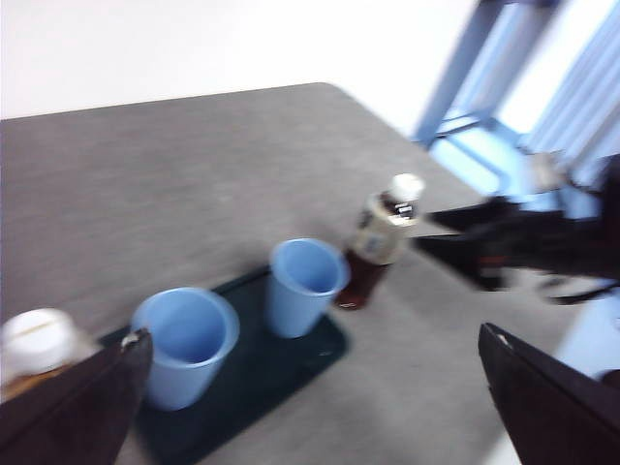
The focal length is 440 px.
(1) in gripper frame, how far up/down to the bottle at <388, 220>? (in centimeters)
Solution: 9.9 down
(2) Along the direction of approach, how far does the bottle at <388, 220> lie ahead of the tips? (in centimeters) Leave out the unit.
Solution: 39.3
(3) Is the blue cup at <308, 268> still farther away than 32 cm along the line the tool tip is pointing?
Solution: yes
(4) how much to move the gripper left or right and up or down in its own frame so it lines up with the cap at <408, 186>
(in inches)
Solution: 4.2 to the right, 2.3 down
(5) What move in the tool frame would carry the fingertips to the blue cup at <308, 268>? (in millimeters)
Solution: 12 to the left, 165 down, 398 forward
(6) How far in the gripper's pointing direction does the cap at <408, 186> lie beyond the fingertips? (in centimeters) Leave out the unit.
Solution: 39.7
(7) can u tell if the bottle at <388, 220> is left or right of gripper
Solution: right
